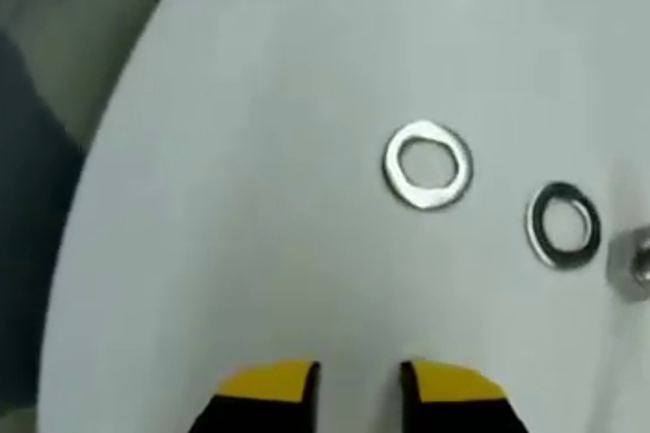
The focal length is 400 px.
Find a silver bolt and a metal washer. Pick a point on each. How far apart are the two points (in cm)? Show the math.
Silver bolt: at (649, 257), depth ≈ 11.5 cm
Metal washer: at (426, 199), depth ≈ 14.4 cm
Difference across the image ≈ 8.7 cm
Depth difference = 14.4 - 11.5 = 2.9 cm
Total distance = √(difference across the image² + depth difference²) = √(8.7² + 2.9²) = 9.2 cm
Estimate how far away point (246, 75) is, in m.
0.17
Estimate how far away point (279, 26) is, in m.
0.18
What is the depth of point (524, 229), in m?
0.14
